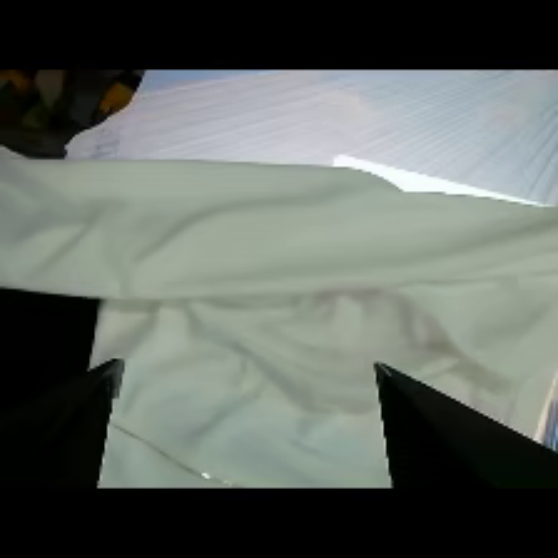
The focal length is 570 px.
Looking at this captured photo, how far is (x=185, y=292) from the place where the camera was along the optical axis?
1.594 ft

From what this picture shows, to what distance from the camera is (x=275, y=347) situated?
473 millimetres

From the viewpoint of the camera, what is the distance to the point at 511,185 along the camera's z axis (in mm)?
468

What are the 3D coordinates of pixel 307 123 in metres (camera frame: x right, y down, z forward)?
(0.057, -0.162, 0.498)

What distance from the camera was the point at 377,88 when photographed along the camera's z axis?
0.491 metres

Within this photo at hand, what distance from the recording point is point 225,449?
1.536 ft

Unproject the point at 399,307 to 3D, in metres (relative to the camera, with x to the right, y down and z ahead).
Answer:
(0.130, -0.002, 0.471)

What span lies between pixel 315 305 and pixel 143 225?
166 mm

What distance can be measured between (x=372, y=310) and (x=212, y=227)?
5.98 inches

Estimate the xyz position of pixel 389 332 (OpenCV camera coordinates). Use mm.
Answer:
(123, 19, 474)

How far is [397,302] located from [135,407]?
235 mm

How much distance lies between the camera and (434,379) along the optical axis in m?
0.466

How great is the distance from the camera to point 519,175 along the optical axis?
0.467m

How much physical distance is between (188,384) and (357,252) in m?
0.180

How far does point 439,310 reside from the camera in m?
0.464

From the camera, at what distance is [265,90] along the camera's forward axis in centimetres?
50.5

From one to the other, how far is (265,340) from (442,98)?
252mm

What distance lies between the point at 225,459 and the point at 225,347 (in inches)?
3.60
